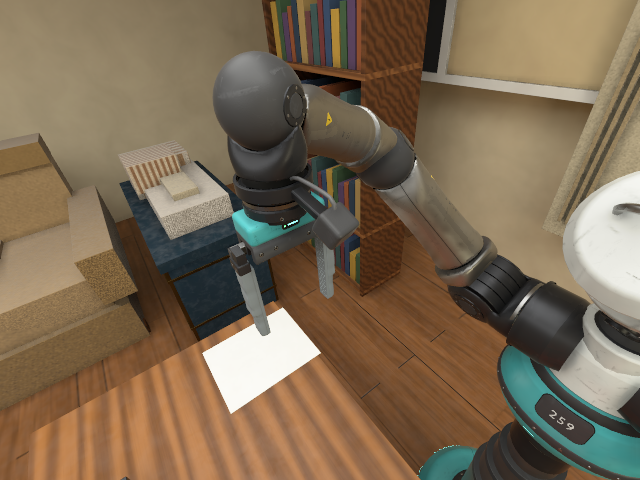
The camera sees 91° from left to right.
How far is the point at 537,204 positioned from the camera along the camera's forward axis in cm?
184.1

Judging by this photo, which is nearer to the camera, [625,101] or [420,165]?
[420,165]

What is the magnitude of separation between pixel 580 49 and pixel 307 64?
1161mm

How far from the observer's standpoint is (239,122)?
0.219 meters

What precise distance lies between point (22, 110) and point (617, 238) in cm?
339.4

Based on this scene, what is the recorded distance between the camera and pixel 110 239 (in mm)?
1622

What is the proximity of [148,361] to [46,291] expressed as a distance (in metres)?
0.629

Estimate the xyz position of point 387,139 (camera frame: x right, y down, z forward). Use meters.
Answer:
(0.086, -0.127, 0.399)

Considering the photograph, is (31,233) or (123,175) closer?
(31,233)

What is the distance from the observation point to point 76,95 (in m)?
2.504

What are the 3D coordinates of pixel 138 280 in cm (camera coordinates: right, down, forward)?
(-137.3, 30.6, 238.3)

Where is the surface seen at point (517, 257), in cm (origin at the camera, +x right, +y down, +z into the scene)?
(130.2, 11.5, 207.8)

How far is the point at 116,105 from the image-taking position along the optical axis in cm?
268.1

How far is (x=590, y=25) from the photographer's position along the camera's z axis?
118.4cm

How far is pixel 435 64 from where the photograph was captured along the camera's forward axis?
1.742 m

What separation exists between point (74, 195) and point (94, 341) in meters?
0.983

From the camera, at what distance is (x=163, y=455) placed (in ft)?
2.393

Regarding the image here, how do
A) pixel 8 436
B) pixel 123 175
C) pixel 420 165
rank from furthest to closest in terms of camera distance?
pixel 123 175 > pixel 8 436 > pixel 420 165

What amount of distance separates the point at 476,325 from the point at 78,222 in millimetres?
2364

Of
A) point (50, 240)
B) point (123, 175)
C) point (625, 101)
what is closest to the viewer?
point (625, 101)

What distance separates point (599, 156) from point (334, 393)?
133.7 cm

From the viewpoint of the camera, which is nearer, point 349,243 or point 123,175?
point 349,243

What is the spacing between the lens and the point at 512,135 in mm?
1803
